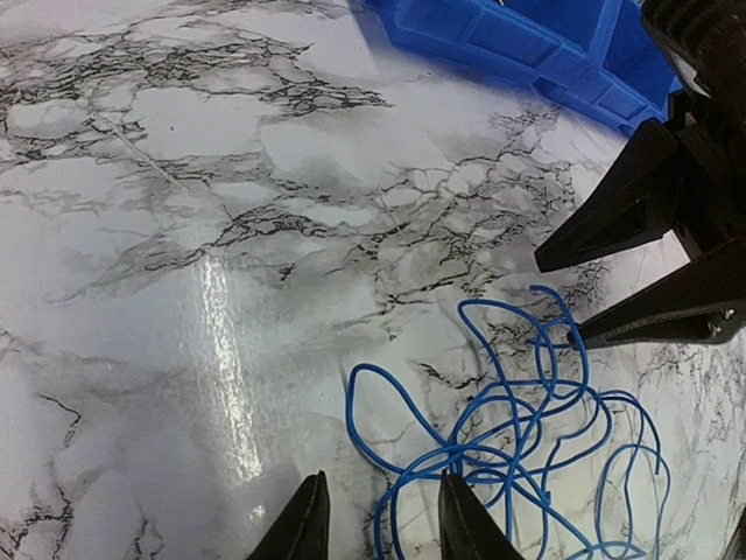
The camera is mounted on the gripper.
(1) How far apart sideways are the gripper tips and the marble, and in what direction, in inches? Use a full sentence.
Solution: To be in line with the marble, the fingertips should slide 2 in left.
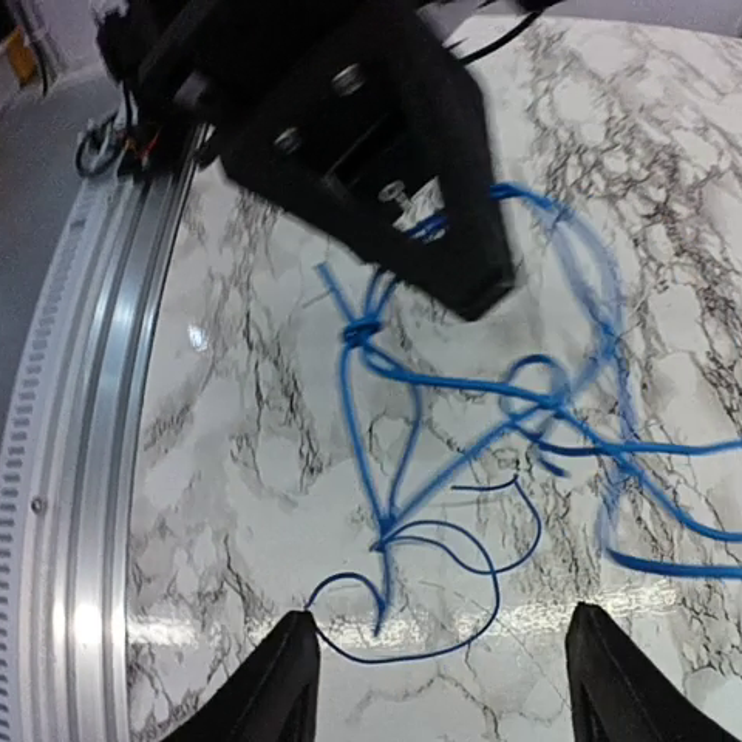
(2) How far apart sideways are the gripper tips and the knot, and in what direction, in inches? Use a full sentence.
Solution: To be in line with the knot, the fingertips should slide 2 in left.
